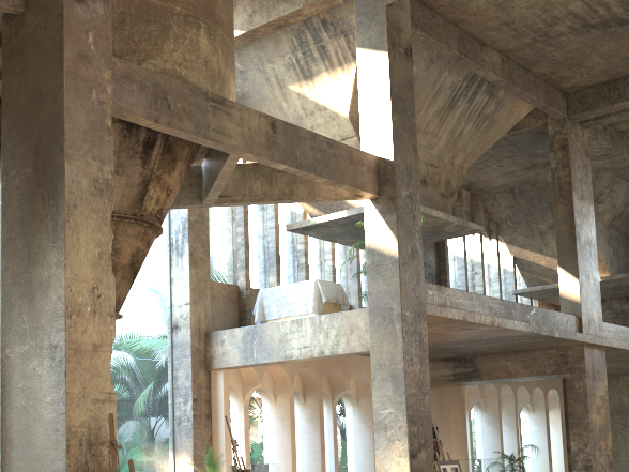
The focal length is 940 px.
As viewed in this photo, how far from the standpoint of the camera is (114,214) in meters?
12.3

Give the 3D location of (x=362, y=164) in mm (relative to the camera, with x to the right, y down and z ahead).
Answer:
(720, -1090, 14912)

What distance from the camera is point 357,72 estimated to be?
624 inches

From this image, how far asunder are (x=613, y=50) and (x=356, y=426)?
9.36m

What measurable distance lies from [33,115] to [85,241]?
4.85 feet

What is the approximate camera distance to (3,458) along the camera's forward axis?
29.7 feet

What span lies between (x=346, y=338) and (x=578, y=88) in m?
9.07

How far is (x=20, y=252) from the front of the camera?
935 cm

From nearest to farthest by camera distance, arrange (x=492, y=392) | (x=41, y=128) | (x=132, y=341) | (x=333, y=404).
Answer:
(x=41, y=128) < (x=333, y=404) < (x=492, y=392) < (x=132, y=341)

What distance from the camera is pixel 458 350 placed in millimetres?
20680

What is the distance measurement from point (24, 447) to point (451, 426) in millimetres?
16891

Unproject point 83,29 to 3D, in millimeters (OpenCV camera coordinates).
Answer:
(-2338, -2083, 9620)

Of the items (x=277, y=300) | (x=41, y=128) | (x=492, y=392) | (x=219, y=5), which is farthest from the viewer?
(x=492, y=392)

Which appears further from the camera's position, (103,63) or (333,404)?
(333,404)

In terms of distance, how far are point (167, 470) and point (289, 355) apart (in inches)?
1650

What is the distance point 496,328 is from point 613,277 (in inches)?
404

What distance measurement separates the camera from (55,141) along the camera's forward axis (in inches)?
364

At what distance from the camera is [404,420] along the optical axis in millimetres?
14227

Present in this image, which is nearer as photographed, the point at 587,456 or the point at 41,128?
the point at 41,128

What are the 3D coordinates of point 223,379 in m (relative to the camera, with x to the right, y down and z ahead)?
(-1.70, 2.67, 17.32)

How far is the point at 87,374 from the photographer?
347 inches

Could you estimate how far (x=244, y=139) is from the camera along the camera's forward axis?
12.7 meters

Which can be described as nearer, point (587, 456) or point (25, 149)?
point (25, 149)
